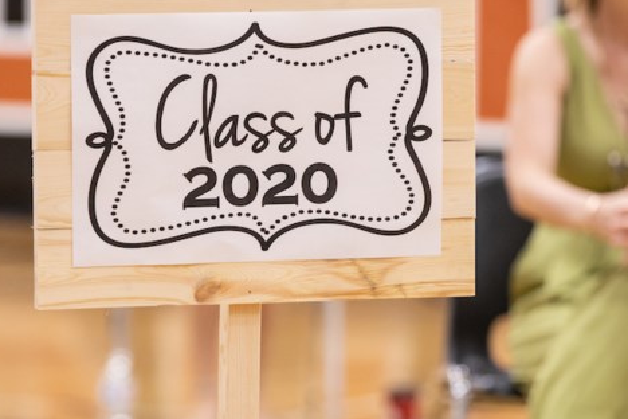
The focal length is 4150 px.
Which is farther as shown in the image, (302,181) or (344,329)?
(344,329)

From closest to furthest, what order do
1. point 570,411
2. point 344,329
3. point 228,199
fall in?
point 228,199 → point 570,411 → point 344,329

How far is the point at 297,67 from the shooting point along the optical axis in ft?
15.0

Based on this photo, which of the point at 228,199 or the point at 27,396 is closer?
the point at 228,199

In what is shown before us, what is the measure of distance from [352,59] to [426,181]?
171 mm

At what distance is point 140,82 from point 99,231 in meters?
0.17

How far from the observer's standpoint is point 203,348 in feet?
34.8

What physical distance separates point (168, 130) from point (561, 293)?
2897mm

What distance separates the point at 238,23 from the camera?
14.9 ft

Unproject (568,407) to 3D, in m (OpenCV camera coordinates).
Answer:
(0.42, 0.33, 6.83)

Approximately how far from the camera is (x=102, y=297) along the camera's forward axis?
14.8ft

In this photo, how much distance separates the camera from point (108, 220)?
14.8ft

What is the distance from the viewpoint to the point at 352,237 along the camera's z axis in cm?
461

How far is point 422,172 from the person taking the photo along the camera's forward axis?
4649 mm

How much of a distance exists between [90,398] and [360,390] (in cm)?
83

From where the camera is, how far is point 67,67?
4458 millimetres

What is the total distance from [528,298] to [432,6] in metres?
2.92

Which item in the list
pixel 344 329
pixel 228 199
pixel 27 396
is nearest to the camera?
pixel 228 199

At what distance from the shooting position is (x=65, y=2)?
445 cm

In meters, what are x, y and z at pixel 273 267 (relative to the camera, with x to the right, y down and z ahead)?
(-0.05, 0.06, 4.58)

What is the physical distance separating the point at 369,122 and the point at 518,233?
3378mm

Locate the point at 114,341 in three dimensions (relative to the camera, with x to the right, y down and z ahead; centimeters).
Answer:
(-57, 38, 1180)

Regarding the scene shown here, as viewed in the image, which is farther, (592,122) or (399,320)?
(399,320)
